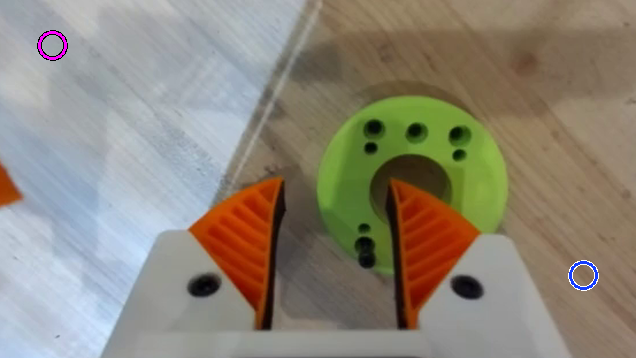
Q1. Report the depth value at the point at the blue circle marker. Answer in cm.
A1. 21.6cm

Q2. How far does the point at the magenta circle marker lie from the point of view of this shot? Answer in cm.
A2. 22.6cm

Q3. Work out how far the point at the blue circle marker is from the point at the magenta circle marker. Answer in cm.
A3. 30.5cm

